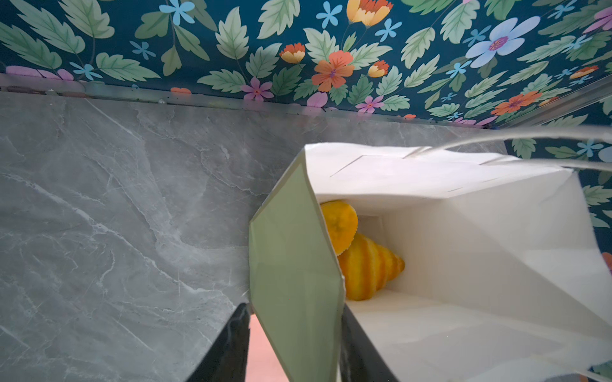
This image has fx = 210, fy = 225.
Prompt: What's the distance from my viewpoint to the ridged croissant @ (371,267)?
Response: 26.8 cm

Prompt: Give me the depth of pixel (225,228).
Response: 33.6 cm

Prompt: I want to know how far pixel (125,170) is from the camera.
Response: 31.4 cm

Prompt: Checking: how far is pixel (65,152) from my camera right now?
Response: 29.8 cm

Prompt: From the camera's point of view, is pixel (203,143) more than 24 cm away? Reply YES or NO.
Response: YES

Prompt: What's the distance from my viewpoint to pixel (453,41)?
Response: 34.4 cm

